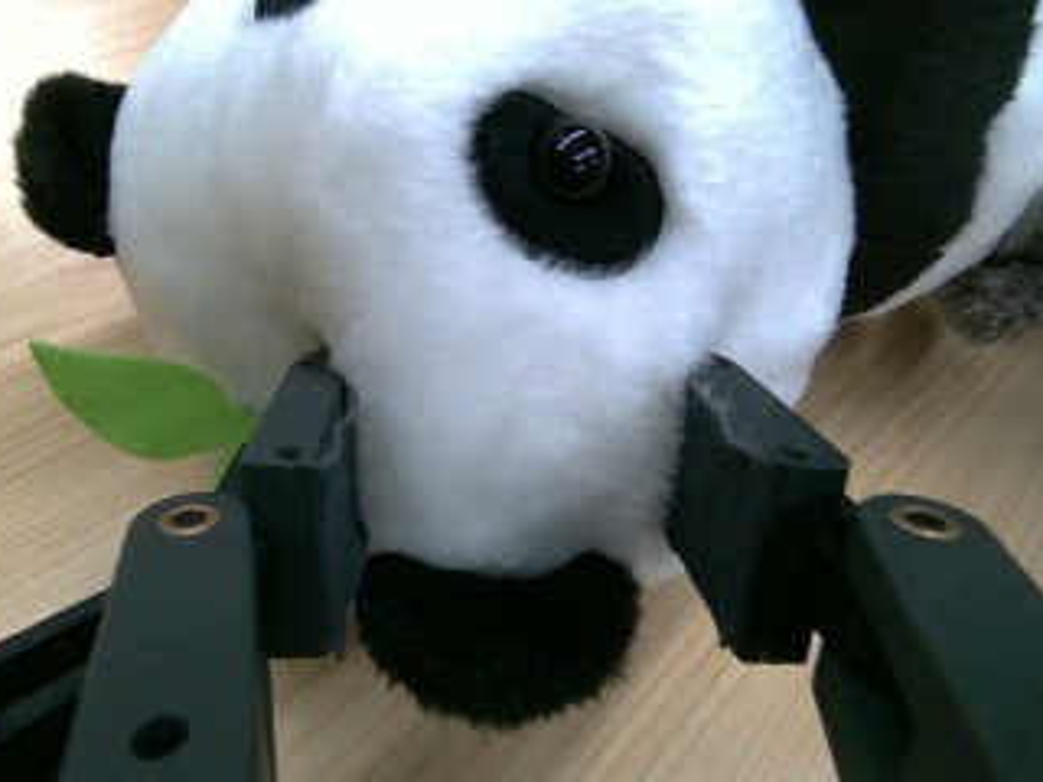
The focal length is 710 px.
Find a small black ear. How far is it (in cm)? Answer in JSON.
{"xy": [70, 102], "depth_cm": 13.3}
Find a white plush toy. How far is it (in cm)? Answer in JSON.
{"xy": [529, 200], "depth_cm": 9.6}
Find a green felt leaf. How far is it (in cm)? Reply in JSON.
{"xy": [154, 408], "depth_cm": 14.3}
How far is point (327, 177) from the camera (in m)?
0.10
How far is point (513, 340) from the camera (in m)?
0.10
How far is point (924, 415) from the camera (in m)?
0.20
